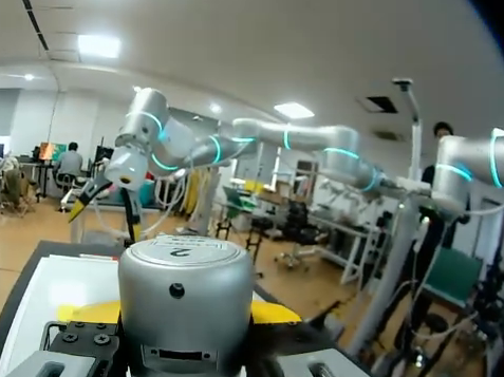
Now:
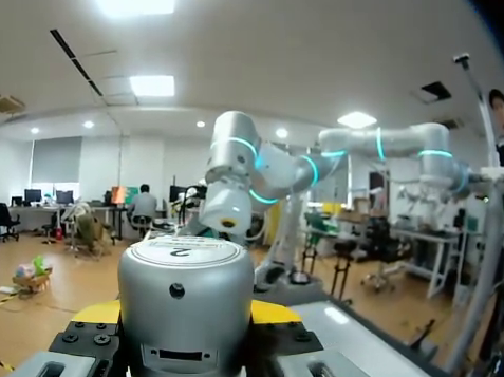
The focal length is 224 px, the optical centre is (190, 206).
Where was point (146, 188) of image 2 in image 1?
[74, 146]
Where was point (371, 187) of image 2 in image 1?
[297, 174]
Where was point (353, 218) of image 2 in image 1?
[273, 199]
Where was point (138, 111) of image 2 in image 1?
[79, 69]
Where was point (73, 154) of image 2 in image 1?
[8, 106]
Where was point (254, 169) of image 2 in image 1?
[156, 140]
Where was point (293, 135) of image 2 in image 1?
[226, 113]
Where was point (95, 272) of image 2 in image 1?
[19, 230]
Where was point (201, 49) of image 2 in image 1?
[154, 18]
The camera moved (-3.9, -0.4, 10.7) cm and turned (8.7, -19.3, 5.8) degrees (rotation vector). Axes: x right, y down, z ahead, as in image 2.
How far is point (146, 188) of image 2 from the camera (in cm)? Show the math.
In image 1: (74, 146)
Lens distortion: too large to triangulate
Depth ≈ 407.1 cm
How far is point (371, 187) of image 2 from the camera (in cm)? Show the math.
In image 1: (297, 174)
Lens distortion: too large to triangulate
Depth ≈ 405.7 cm
